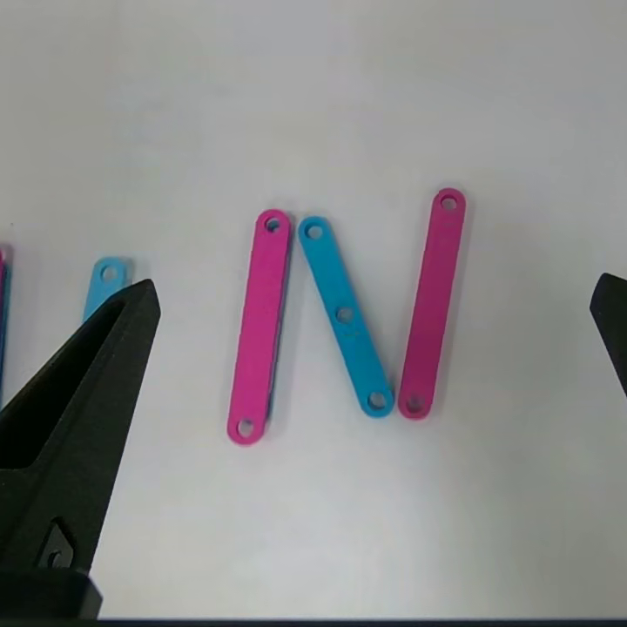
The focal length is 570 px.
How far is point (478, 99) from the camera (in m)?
0.327
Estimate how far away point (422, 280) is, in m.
0.304
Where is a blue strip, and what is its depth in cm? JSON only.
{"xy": [317, 238], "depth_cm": 32.3}
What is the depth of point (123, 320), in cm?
11.0
